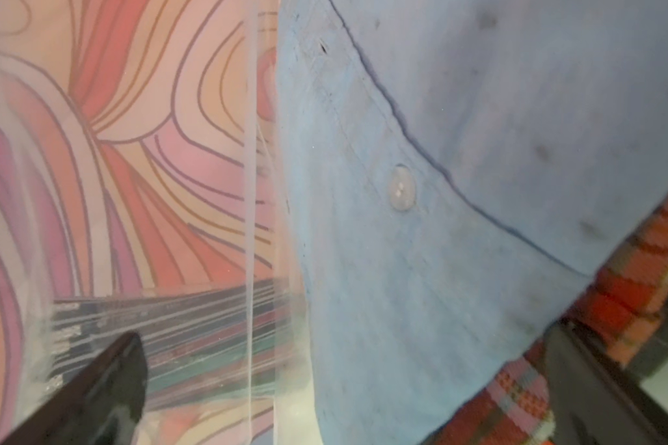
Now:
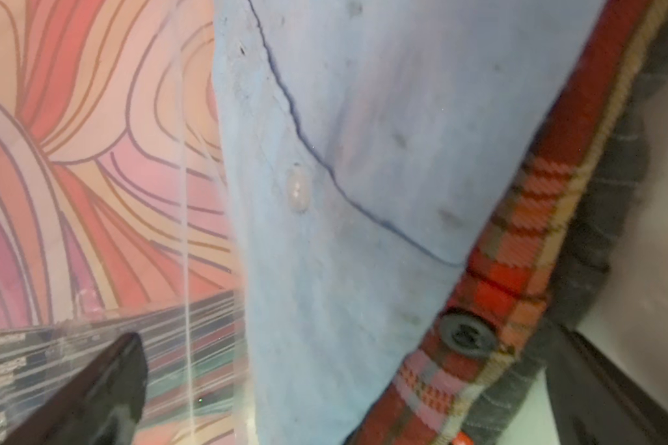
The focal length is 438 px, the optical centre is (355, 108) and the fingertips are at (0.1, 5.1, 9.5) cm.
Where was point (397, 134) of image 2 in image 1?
[538, 146]
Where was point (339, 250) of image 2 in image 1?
[452, 252]
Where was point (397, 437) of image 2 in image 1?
[484, 436]
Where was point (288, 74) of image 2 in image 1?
[387, 76]
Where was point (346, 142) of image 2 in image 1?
[469, 148]
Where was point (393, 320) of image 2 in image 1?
[505, 324]
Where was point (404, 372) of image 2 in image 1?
[501, 375]
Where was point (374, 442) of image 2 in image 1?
[459, 439]
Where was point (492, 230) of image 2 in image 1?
[624, 246]
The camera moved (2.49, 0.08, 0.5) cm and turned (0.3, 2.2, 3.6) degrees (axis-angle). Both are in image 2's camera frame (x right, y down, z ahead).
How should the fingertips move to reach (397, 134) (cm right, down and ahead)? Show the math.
Same point in image 1: (538, 146)
Lens distortion: small
Corrected for the turn = (538, 146) rotated by (-0.3, -2.2, -3.6) degrees = (521, 137)
Parallax in x = 521 − 397 = 124 px
Pixels from centre = 521 − 355 = 166 px
Depth = (focal length × move right − pixels from centre × move ahead) ÷ parallax = (438 × 2.49 − 166 × 0.5) ÷ 124 = (1090.62 − 83) ÷ 124 = 1007.62 ÷ 124 = 8.1 cm
Right of the camera = (x − centre x) × depth ÷ focal length = (397 − 355) × 8.1 ÷ 438 = 0.8 cm
Down from the camera = (y − centre y) × depth ÷ focal length = (134 − 108) × 8.1 ÷ 438 = 0.5 cm
Offset = (right, down, depth) − fingertips = (0.8, 0.5, 8.1) − (0.1, 5.1, 9.5) = (0.7, -4.6, -1.4) cm
Would closing now pinch that exact spot? no
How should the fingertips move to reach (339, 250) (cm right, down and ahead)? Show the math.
Same point in image 1: (452, 252)
Lens distortion: small
Corrected for the turn = (452, 252) rotated by (-0.3, -2.2, -3.6) degrees = (443, 248)
Parallax in x = 443 − 339 = 104 px
Pixels from centre = 443 − 355 = 88 px
Depth = (focal length × move right − pixels from centre × move ahead) ÷ parallax = (438 × 2.49 − 88 × 0.5) ÷ 104 = (1090.62 − 44) ÷ 104 = 1046.62 ÷ 104 = 10.1 cm
Right of the camera ≈ -0.4 cm
Down from the camera ≈ 3.1 cm
Offset = (right, down, depth) − fingertips = (-0.4, 3.1, 10.1) − (0.1, 5.1, 9.5) = (-0.5, -2.0, 0.6) cm
Would closing now pinch that exact spot? maybe
